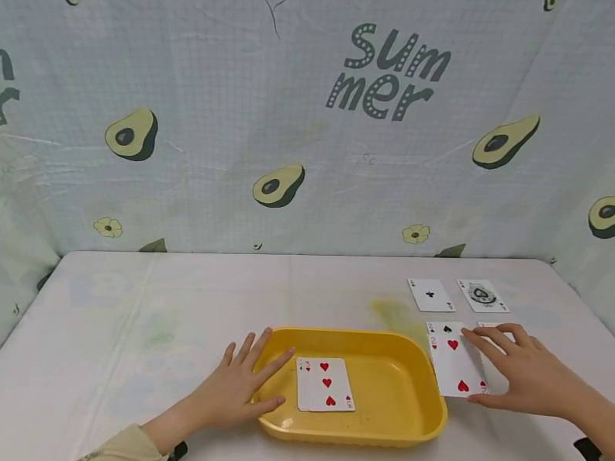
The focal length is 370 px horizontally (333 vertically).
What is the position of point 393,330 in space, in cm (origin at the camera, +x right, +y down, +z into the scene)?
(14.3, 18.6, 63.7)

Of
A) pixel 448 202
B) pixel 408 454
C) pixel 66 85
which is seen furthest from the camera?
pixel 448 202

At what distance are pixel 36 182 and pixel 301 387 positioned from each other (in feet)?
1.86

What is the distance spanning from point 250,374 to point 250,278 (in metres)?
0.28

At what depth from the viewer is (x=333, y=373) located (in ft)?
1.81

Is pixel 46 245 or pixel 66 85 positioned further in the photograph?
pixel 46 245

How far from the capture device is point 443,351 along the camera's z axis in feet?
1.71

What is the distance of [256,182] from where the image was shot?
0.67 meters

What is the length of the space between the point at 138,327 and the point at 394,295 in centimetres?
46.1

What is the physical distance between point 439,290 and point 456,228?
5.74 inches

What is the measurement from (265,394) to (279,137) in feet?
1.44

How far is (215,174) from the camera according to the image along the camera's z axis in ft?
2.10

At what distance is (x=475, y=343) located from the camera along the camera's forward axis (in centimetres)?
50.4

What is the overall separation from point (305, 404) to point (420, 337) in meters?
0.23

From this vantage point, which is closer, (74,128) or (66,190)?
(74,128)

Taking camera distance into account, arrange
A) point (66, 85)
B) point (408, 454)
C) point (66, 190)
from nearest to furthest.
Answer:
point (408, 454) → point (66, 85) → point (66, 190)

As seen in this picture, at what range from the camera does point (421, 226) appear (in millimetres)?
768

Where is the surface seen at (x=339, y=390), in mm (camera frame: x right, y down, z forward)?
(46, 255, 530)

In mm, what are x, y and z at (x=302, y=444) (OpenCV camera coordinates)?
(-7, 305, 463)

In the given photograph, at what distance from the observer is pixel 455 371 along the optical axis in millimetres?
507

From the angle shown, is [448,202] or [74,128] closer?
[74,128]

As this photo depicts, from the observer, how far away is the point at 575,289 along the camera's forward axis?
2.490 ft

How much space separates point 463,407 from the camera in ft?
1.76
